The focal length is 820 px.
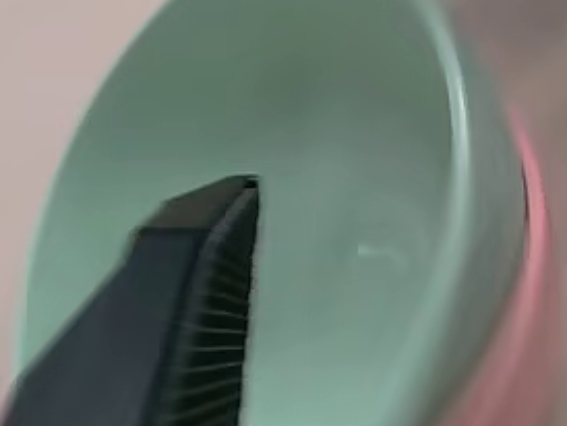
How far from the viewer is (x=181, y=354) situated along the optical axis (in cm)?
6.7

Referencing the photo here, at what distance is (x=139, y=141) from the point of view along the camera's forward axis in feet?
0.693

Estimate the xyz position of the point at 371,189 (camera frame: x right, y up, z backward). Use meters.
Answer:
(0.022, 0.006, -0.202)

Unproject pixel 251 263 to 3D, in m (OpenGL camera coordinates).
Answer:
(-0.003, -0.006, -0.094)

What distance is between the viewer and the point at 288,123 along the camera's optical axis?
8.18 inches

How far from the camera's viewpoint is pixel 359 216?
204 mm

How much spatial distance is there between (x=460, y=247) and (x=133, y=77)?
111mm

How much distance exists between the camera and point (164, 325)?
0.068 metres

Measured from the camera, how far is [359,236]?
8.00 inches

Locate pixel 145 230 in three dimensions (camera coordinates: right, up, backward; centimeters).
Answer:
(-1.3, -0.2, -8.0)

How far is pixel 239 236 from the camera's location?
0.085 metres

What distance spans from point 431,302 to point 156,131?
0.106 m

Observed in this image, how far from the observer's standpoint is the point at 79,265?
214 millimetres

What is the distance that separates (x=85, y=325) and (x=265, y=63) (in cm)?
14.1

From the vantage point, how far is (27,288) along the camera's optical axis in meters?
0.217
